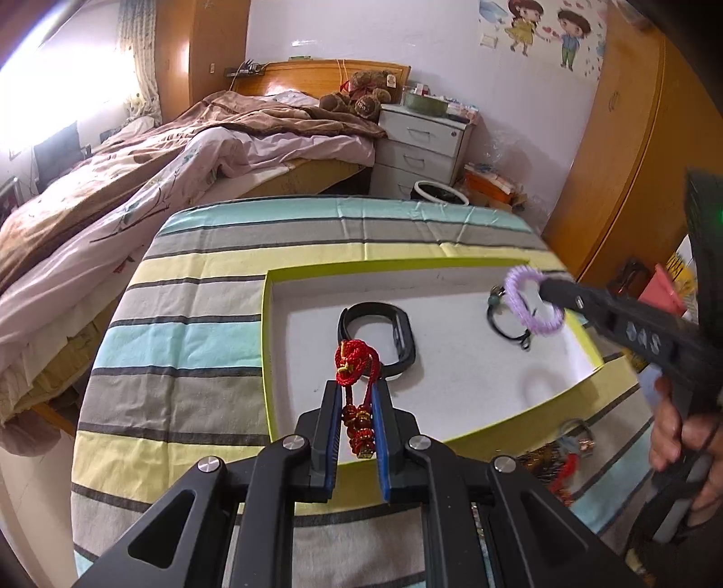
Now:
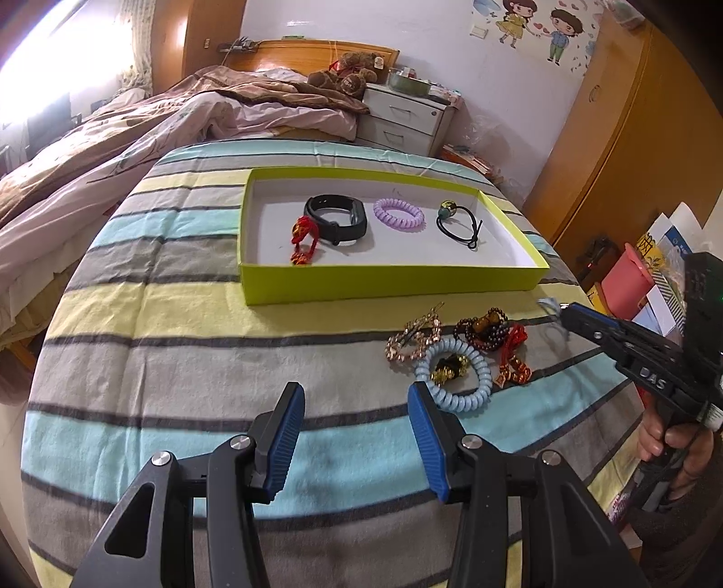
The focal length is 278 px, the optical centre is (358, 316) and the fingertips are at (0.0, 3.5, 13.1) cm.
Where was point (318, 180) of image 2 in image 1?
[351, 275]
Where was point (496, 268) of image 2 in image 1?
[557, 398]
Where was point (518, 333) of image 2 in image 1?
[569, 466]
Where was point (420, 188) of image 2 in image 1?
[467, 269]
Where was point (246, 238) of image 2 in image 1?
[273, 378]
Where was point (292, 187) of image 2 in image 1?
[319, 285]
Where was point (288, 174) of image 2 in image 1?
[313, 272]
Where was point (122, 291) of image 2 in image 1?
[142, 450]
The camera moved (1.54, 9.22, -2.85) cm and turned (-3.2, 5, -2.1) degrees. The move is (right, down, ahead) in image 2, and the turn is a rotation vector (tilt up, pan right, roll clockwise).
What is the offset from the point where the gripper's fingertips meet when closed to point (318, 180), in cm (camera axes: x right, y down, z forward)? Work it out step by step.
In image 1: (351, 275)
Lens distortion: too large to triangulate
Depth ≈ 25.8 cm
Right of the camera ≈ -4.1 cm
Down from the camera ≈ -13.9 cm
Offset = (right, down, depth) - fingertips = (-4.1, -13.9, 25.8) - (0.0, 3.5, 13.1) = (-4.1, -17.4, 12.7) cm
Between the fingers? no
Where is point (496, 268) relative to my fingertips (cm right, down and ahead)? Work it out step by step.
In image 1: (557, 398)
Lens distortion: too large to triangulate
Depth ≈ 20.2 cm
Right of the camera ≈ 11.1 cm
Down from the camera ≈ -3.8 cm
Offset = (right, down, depth) - fingertips = (11.1, -3.8, 20.2) - (0.0, 3.5, 13.1) = (11.1, -7.3, 7.1) cm
Between the fingers? no
